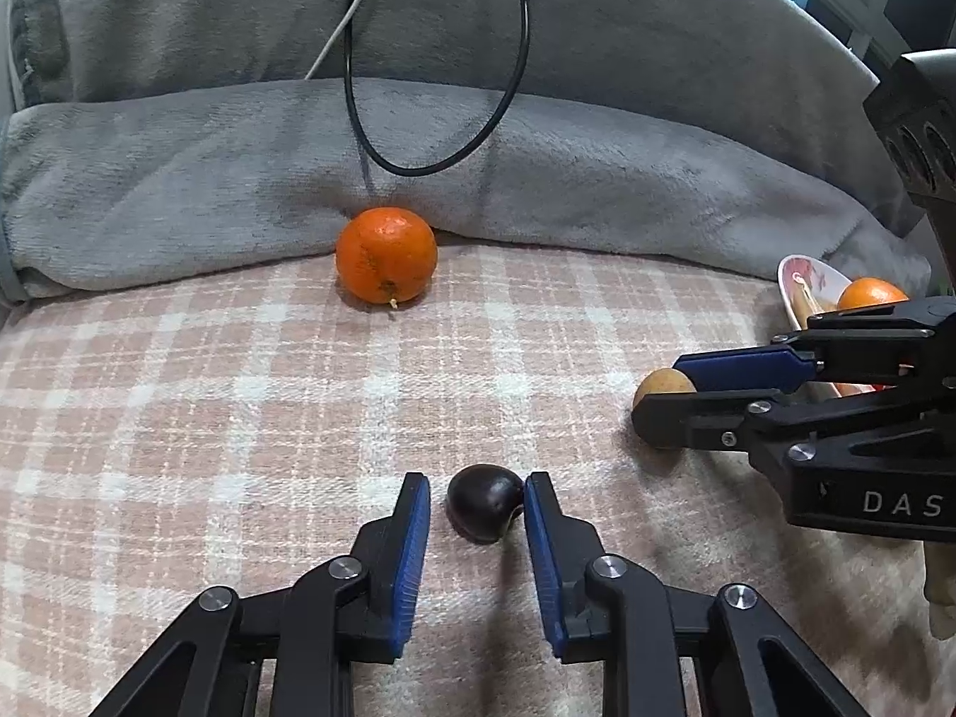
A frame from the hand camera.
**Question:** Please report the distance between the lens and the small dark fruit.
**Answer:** 0.121 meters.

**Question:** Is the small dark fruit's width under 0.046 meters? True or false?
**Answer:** True.

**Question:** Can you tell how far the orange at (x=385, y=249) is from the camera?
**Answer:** 0.155 meters.

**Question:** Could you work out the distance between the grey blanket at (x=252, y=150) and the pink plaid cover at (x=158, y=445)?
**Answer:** 0.131 meters.

